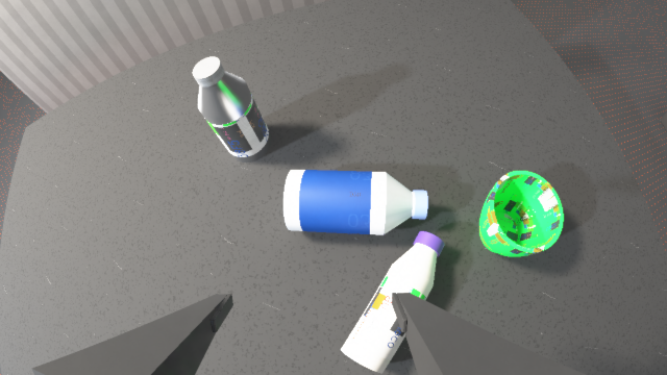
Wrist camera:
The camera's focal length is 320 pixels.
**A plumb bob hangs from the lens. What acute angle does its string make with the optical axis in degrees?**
24°.

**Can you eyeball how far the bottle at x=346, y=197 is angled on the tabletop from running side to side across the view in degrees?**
4°.

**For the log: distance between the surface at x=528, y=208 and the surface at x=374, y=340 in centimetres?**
22 centimetres.

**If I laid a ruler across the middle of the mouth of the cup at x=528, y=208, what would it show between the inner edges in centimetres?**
8 centimetres.

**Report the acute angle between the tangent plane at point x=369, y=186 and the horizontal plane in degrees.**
8°.

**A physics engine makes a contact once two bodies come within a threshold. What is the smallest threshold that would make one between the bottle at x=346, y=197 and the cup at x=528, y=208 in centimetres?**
6 centimetres.

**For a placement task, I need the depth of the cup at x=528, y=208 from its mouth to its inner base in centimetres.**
7 centimetres.

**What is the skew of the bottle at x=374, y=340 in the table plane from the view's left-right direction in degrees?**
58°.

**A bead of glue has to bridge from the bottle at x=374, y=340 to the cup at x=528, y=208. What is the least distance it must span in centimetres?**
4 centimetres.

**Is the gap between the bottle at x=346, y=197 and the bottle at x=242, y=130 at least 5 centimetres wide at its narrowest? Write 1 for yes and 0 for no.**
1

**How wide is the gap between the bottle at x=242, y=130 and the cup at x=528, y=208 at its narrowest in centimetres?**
26 centimetres.

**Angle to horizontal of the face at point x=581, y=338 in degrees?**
0°.

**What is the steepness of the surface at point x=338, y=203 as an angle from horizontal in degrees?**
24°.

